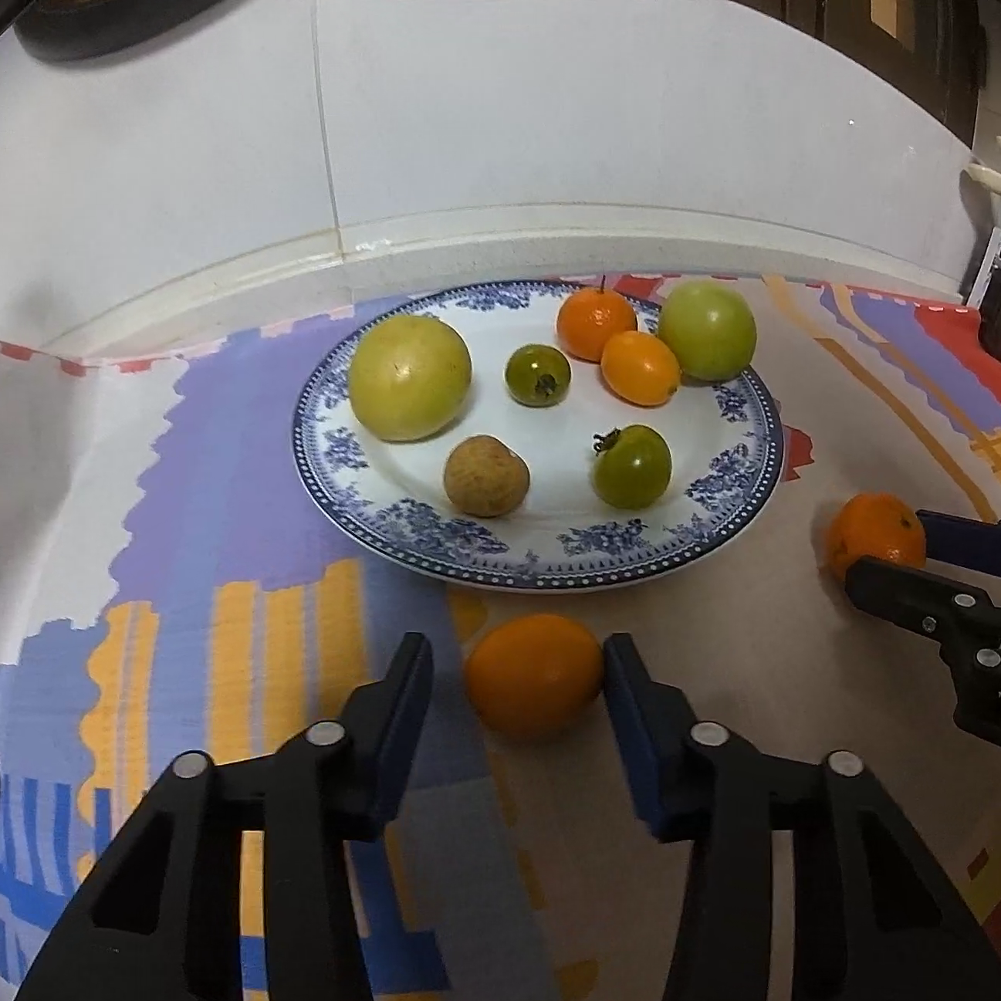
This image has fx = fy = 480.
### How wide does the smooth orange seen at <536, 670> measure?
The smooth orange seen at <536, 670>: about 3.4 cm.

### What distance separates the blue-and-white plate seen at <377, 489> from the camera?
Around 16.4 cm.

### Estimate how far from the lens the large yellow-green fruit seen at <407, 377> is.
It's about 16.1 cm away.

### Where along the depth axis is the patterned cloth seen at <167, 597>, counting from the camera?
About 14.4 cm from the camera.

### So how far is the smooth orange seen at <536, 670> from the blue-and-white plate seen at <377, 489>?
Around 9.2 cm, point to point.

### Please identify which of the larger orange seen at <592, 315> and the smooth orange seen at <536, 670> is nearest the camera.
The smooth orange is in front.

